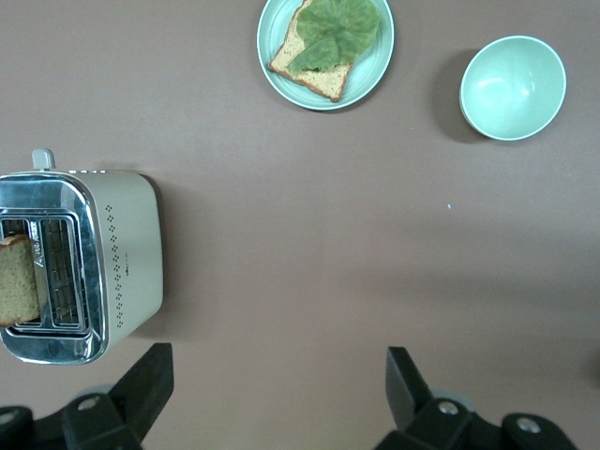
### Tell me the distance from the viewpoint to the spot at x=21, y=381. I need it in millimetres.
Approximately 686 mm.

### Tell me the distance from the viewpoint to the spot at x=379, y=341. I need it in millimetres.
Approximately 608 mm.

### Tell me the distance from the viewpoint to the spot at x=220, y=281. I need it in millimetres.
Approximately 620 mm.

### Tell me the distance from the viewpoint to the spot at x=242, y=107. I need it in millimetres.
Approximately 573 mm.

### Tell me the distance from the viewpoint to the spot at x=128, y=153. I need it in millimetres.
Approximately 601 mm.

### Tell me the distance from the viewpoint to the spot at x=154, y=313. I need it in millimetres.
Approximately 604 mm.

